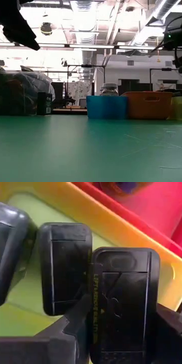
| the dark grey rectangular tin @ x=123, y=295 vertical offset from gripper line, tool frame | 2 centimetres up |
